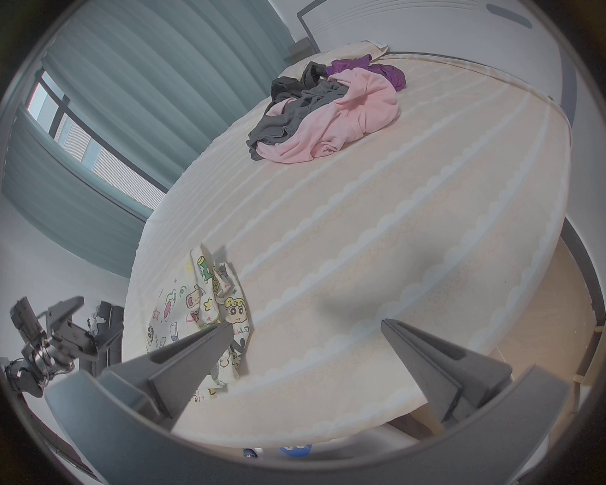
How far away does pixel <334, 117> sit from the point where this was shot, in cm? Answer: 23.9 cm.
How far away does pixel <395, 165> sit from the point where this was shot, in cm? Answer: 20.1 cm.
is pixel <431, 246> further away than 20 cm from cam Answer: No.
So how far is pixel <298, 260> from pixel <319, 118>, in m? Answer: 0.250 m.
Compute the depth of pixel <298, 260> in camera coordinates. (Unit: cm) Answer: 21.0 cm.
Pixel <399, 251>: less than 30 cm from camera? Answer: Yes.
